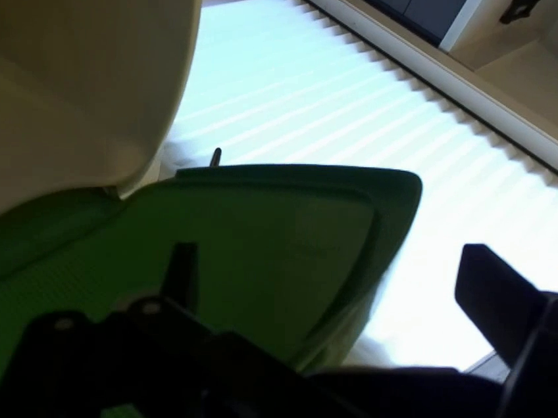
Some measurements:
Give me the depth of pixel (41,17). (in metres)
Estimated at 0.329 metres.
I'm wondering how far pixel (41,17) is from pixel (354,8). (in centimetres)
Around 142.8 centimetres, point to point.
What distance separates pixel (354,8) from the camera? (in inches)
Depth: 62.8 inches.
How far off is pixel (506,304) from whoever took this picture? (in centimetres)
That's 13.6 centimetres.
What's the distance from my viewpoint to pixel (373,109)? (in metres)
Estimated at 1.372 metres.
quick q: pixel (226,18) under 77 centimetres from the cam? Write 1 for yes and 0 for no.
0
